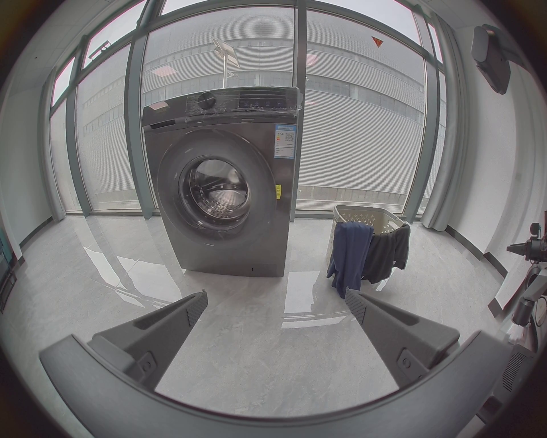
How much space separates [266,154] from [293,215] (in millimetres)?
875

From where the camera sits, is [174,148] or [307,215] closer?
[174,148]

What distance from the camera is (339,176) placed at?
1297mm

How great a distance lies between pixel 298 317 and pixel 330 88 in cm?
159.3

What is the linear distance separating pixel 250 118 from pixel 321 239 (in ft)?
3.11

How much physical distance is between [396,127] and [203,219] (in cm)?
182.3

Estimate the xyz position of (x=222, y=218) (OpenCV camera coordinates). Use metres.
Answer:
(-0.213, 0.000, 0.611)

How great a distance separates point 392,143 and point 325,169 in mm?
790

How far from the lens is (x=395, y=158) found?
47.10 inches

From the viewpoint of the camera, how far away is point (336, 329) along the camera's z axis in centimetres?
50.7

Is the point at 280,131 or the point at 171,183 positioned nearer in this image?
the point at 280,131

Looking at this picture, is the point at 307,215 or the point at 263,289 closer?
the point at 263,289

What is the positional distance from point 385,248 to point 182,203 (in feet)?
3.04

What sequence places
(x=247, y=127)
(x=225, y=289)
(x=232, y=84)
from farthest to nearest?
1. (x=232, y=84)
2. (x=225, y=289)
3. (x=247, y=127)

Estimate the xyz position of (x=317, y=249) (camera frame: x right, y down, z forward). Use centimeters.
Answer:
(30.6, 21.1, 99.7)

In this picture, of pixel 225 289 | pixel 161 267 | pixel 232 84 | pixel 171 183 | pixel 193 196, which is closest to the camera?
pixel 171 183

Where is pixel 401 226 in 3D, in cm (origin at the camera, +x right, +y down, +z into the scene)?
(67.5, 4.1, 62.9)

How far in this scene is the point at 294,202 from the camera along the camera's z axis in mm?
1246

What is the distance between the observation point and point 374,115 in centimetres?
101.3

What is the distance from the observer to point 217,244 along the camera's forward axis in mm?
650

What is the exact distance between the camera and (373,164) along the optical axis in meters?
1.24

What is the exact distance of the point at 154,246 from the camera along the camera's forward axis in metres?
0.93

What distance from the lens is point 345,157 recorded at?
1.21 metres
